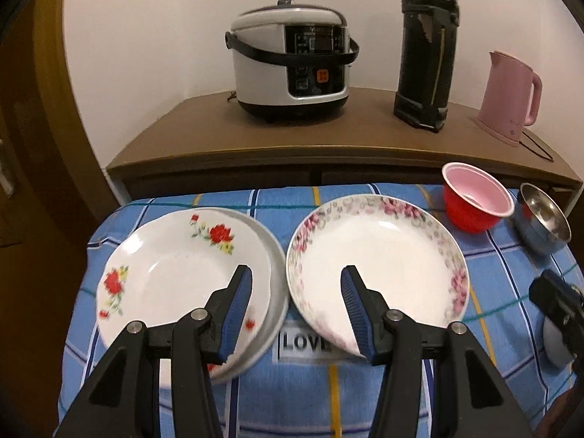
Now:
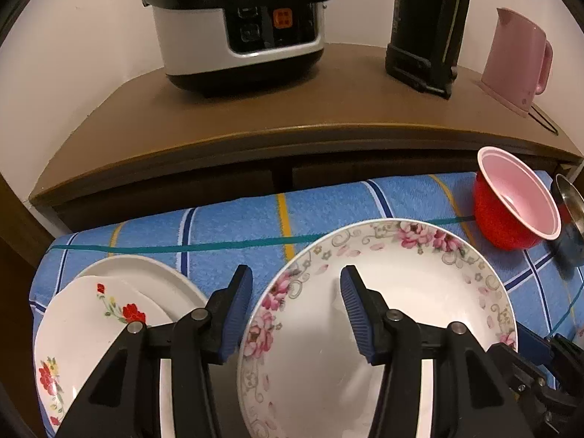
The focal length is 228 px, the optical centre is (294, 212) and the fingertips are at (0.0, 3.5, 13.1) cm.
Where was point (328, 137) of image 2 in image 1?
[347, 154]
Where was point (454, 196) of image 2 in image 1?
[430, 195]
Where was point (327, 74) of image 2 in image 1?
[350, 114]
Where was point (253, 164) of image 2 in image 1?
[298, 167]
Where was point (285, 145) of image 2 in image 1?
[318, 156]
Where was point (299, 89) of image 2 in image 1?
[330, 123]
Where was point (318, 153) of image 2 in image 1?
[339, 164]
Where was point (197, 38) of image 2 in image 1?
[267, 82]
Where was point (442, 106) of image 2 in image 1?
[431, 138]
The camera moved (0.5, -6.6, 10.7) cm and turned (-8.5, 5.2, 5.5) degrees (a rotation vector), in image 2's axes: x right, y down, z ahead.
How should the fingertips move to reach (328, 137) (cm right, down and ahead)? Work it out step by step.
Same point in image 1: (347, 154)
Lens distortion: too large to triangulate
Estimated depth ≈ 18.1 cm
Right of the camera ≈ 2.8 cm
Down from the camera ≈ -6.2 cm
Offset = (right, down, depth) - fingertips = (2.8, -6.2, 18.1) - (0.0, 3.5, 13.1) = (2.8, -9.7, 5.0) cm
Between the fingers? no
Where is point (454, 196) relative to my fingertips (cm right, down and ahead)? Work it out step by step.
Same point in image 1: (430, 195)
Lens distortion: too large to triangulate
Estimated depth ≈ 18.4 cm
Right of the camera ≈ 15.7 cm
Down from the camera ≈ -1.6 cm
Offset = (right, down, depth) - fingertips = (15.7, -1.6, 18.4) - (0.0, 3.5, 13.1) = (15.7, -5.1, 5.3) cm
Between the fingers? no
